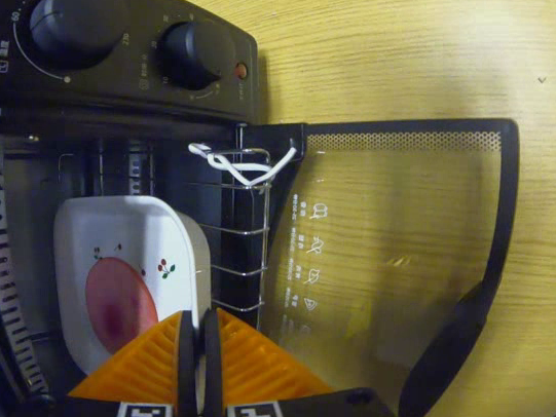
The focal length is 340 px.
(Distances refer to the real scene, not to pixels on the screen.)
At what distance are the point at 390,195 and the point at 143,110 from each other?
5.55 inches

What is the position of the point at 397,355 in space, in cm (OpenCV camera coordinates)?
(8.6, 11.4, 19.9)

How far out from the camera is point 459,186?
16.6cm

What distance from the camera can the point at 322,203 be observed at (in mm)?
211

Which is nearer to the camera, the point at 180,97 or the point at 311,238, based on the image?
the point at 180,97

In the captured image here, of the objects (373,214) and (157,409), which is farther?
(373,214)

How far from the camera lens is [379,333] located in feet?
0.668

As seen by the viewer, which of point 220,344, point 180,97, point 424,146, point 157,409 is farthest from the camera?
point 424,146

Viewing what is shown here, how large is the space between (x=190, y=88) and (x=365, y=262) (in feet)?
0.494

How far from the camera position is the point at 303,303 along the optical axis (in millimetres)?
229

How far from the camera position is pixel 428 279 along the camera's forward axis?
184 mm

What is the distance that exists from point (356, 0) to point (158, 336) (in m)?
0.240

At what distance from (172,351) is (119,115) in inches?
4.27

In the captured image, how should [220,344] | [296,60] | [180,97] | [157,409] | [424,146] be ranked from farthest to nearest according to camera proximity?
1. [296,60]
2. [424,146]
3. [180,97]
4. [220,344]
5. [157,409]

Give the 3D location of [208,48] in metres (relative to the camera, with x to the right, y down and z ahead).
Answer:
(-0.029, -0.085, 0.137)

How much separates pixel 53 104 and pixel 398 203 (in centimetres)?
17.9

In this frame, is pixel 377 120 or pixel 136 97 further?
pixel 377 120

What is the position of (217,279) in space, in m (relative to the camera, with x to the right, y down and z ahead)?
(-0.036, 0.051, 0.203)

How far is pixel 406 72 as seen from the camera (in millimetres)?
173

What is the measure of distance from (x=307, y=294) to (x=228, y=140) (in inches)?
5.07

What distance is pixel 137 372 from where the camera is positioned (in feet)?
0.301

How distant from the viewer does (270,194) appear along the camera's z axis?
19.4 cm

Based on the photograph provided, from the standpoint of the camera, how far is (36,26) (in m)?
0.074
